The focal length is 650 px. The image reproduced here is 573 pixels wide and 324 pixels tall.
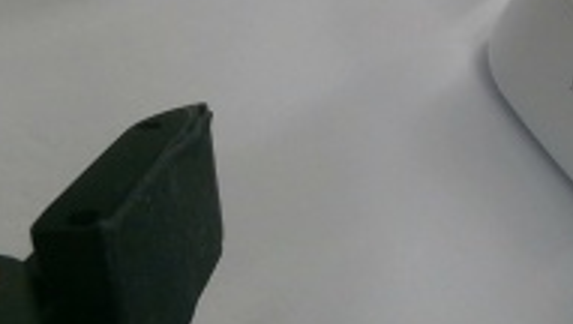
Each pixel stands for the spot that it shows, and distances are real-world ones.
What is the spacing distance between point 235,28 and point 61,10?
0.051 metres

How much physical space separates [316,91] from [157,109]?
0.159ft

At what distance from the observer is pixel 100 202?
3.12 inches

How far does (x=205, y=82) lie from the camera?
20.2 cm

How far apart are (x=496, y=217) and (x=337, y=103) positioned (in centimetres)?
6.2

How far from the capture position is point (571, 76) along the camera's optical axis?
7.09 inches

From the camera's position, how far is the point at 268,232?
0.185 m

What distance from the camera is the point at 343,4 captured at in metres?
0.225

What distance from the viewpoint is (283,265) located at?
181 millimetres

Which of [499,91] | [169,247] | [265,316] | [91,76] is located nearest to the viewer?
[169,247]

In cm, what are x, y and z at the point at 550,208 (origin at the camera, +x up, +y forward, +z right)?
(-1.5, 20.5, 8.7)

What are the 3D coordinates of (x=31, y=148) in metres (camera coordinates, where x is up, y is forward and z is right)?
(0.004, 0.184, -0.067)

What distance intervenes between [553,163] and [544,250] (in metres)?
0.033

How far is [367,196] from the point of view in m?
0.195

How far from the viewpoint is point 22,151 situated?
18.3 centimetres

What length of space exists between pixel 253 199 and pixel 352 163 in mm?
33

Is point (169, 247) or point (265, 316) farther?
point (265, 316)

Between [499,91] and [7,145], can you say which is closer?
[7,145]

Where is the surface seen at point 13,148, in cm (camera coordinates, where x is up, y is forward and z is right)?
(0.3, 18.3, -7.1)

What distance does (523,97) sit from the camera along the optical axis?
0.204m

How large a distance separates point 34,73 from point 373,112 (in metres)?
0.099

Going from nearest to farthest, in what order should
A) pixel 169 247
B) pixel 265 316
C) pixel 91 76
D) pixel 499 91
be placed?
pixel 169 247 → pixel 265 316 → pixel 91 76 → pixel 499 91

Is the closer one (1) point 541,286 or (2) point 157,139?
(2) point 157,139
